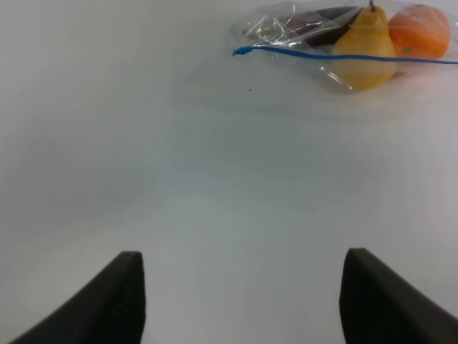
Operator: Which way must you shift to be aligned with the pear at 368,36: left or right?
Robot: Right.
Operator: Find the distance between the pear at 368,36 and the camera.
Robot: Approx. 453 mm.
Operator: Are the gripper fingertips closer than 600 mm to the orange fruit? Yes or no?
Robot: Yes.
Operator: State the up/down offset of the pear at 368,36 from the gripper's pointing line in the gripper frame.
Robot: 30 mm up.
